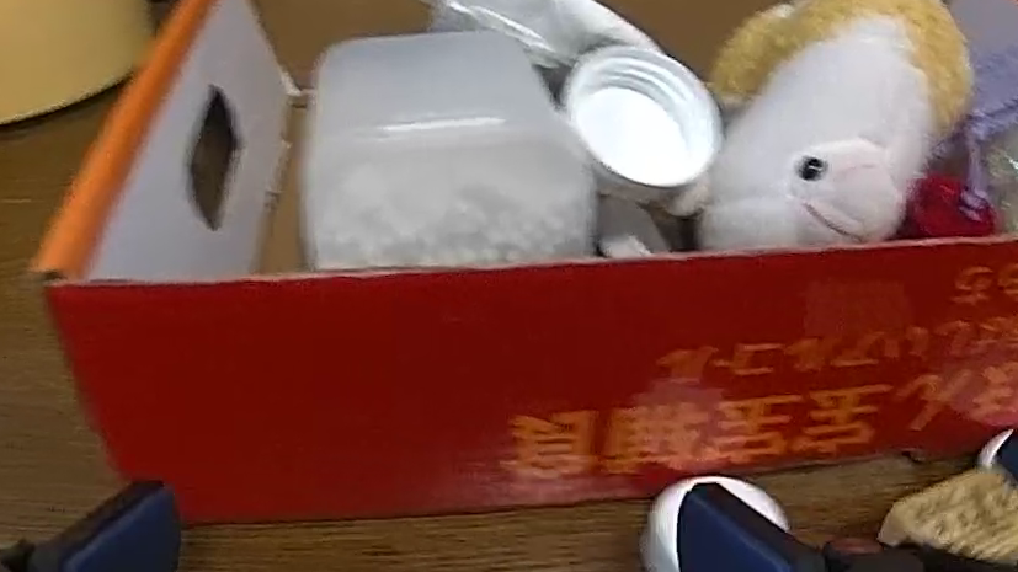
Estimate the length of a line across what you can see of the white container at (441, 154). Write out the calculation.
Physical size ≈ 6.6 cm
Edge pixels: (301, 156), (582, 144)
Size in pixels = √((582 − 301)² + (156 − 144)²) = 281 px
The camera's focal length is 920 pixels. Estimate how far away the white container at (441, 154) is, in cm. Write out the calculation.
Depth = focal length × physical size / size in pixels = 920 × 6.6 / 281 = 21.6 cm
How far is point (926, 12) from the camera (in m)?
0.23
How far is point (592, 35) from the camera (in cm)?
24.2
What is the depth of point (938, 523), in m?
0.17
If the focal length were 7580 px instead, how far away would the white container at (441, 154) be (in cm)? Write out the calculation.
Depth = focal length × physical size / size in pixels = 7580 × 6.6 / 281 = 178.0 cm
